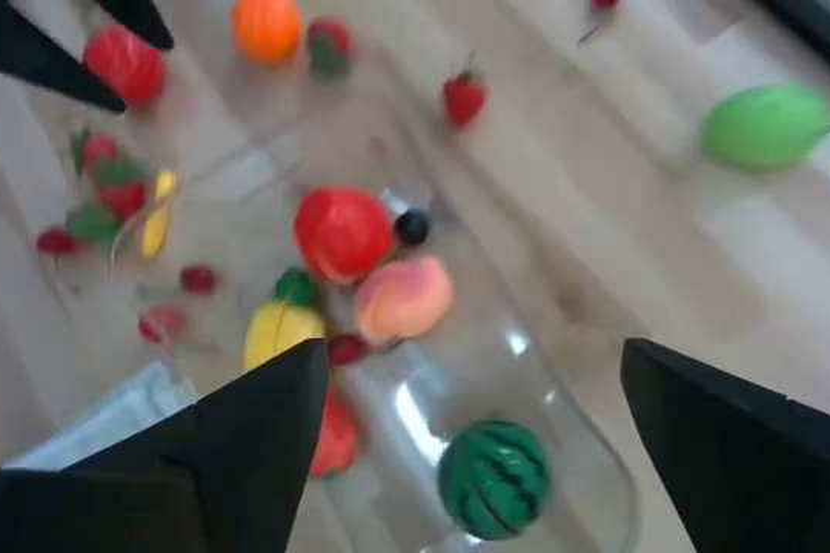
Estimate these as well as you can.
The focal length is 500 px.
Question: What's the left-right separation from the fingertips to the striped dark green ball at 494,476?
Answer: right: 0.016 metres

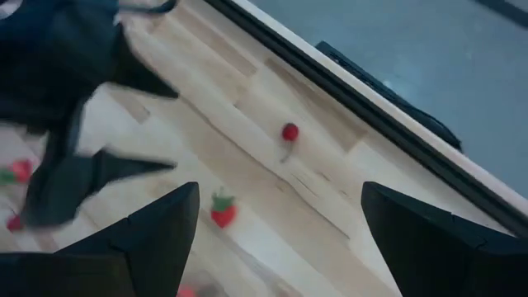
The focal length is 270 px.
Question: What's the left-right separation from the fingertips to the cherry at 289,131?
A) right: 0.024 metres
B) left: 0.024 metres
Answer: A

